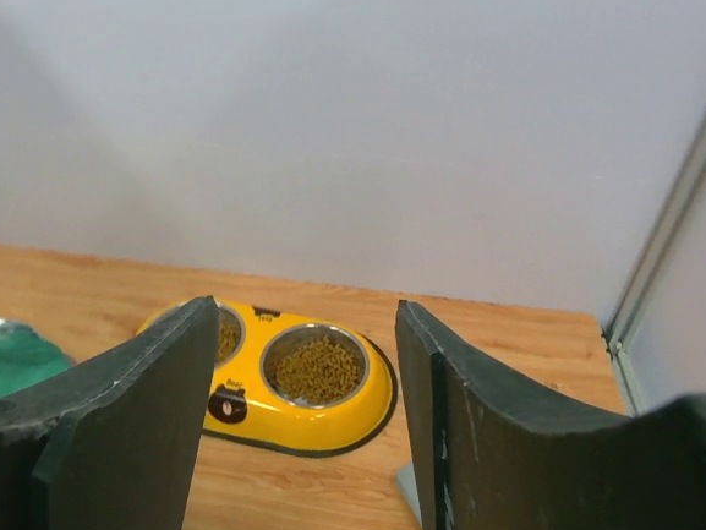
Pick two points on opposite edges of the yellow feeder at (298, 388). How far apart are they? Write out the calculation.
Physical size ~ 18.2 cm
Opposite edges: (285, 452), (313, 318)
Apparent size = sqrt((313 - 285)**2 + (452 - 318)**2) = 137 px
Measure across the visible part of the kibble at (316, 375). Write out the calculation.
Physical size ~ 10.5 cm
Opposite edges: (287, 397), (349, 351)
Apparent size = sqrt((349 - 287)**2 + (397 - 351)**2) = 77 px
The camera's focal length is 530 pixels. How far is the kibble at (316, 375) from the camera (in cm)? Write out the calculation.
Distance = focal length * physical size / apparent size = 530 * 10.5 / 77 = 72.3 cm
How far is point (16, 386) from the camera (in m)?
0.295
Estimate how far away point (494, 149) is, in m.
0.678
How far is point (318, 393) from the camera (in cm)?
66.2
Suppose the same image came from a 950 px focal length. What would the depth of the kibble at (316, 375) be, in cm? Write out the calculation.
Distance = focal length * physical size / apparent size = 950 * 10.5 / 77 = 129.5 cm
